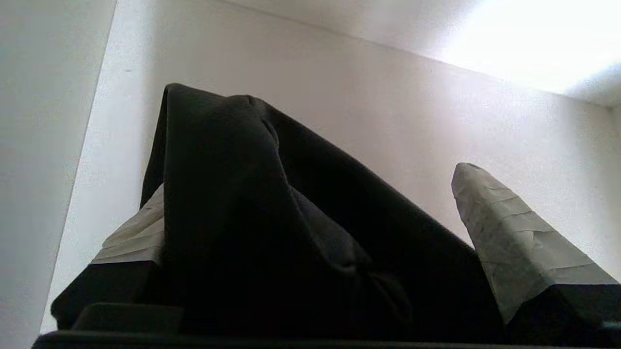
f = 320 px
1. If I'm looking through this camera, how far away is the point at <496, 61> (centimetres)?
50.8 cm
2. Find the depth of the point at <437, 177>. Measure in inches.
16.0 in
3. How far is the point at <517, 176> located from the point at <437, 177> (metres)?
0.159 m
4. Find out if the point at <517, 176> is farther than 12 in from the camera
yes
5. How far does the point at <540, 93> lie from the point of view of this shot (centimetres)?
55.9 cm
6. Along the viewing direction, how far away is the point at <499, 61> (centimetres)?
50.8 cm
